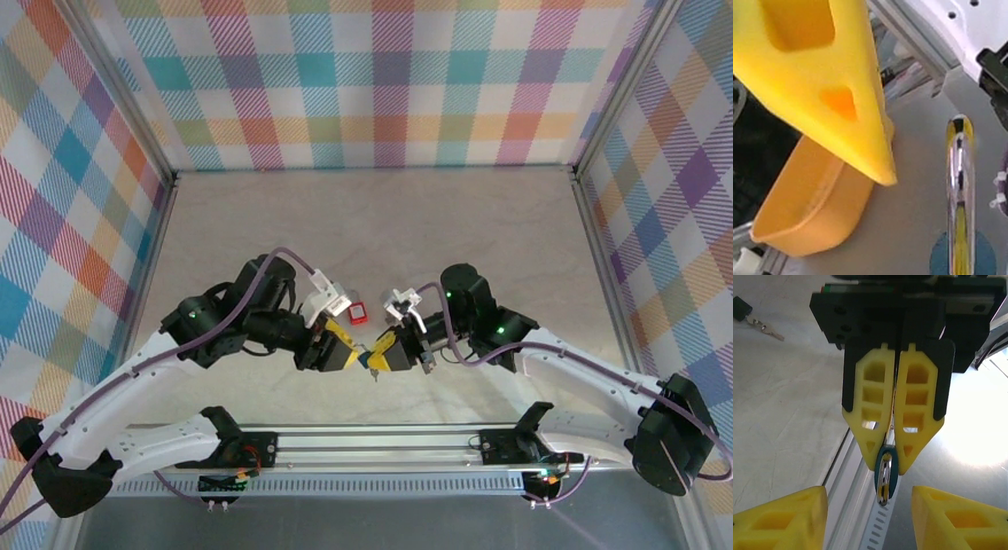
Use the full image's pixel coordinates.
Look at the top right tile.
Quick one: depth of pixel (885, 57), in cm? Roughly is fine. Roughly 100 cm from the viewpoint.
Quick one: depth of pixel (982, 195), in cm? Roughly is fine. Roughly 52 cm from the viewpoint.
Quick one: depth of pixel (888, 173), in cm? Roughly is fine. Roughly 9 cm from the viewpoint.
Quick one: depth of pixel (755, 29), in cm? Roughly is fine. Roughly 9 cm from the viewpoint.
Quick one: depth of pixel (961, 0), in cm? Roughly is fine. Roughly 37 cm from the viewpoint.
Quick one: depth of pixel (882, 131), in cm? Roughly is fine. Roughly 9 cm from the viewpoint.
